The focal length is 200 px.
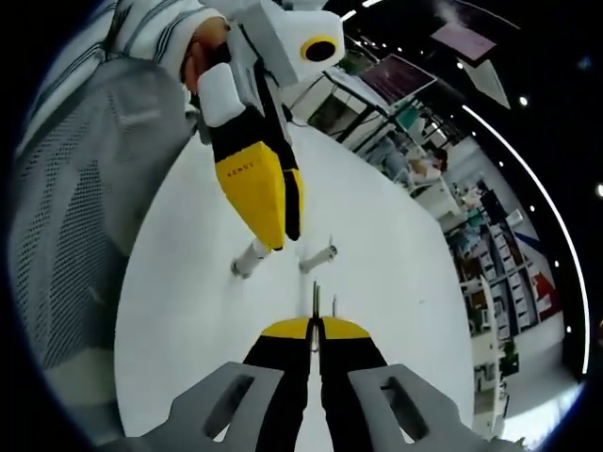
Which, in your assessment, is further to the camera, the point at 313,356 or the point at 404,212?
the point at 404,212

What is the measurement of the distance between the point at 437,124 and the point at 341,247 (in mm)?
5909

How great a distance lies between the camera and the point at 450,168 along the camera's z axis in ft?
14.18

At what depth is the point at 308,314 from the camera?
241mm

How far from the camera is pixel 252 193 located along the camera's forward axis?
85mm

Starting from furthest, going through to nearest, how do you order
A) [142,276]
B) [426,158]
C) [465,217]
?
[465,217], [426,158], [142,276]

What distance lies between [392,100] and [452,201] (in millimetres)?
3169

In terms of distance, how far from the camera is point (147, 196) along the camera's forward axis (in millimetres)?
184

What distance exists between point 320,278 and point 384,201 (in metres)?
0.40

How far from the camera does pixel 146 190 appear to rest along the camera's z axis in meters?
0.18

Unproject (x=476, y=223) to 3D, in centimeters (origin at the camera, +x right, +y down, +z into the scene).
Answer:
(320.0, -12.8, 289.0)

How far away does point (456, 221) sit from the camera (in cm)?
315.8

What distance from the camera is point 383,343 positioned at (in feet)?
0.96

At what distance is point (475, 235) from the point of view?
9.908 feet

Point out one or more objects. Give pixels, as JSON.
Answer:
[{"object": "thin cotter pin", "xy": [315, 299]}]

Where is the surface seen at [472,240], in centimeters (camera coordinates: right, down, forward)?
(327.9, 21.0, 307.8)

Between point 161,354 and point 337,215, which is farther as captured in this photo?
point 337,215

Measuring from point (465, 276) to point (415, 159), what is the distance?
3608 millimetres
